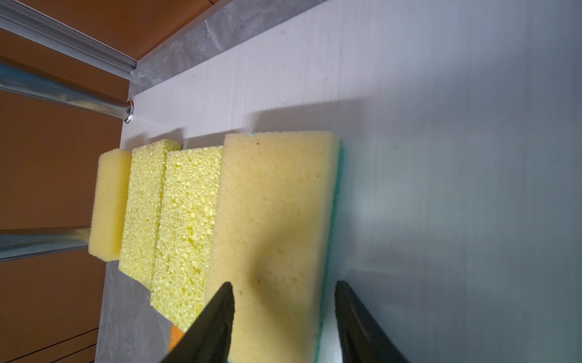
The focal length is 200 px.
The lateral and vertical move bringing the gripper in line with the pale yellow sponge at 148,156 is 13.0 centimeters to the left and 1.4 centimeters up.
Right now, the thick yellow sponge at 114,165 is 23.7 centimeters from the gripper tips.
The TCP, moving up or down in the tool frame to center on the pale tan sponge at 279,168, needs to go 4.7 centimeters up.
